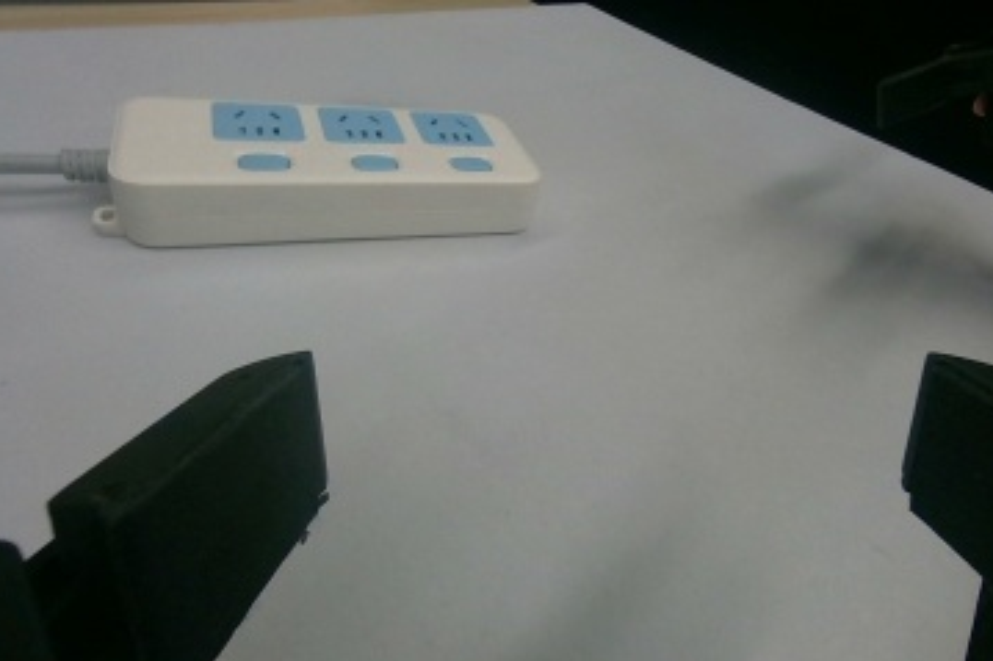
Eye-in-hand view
(1) I'm curious how long the white power strip at pixel <233, 172> is. In m, please. Roughly is fine.
Solution: 0.16
(2) I want to know how far the white power strip at pixel <233, 172> is from the camera. In m, please. Roughly is fine.
Solution: 0.22
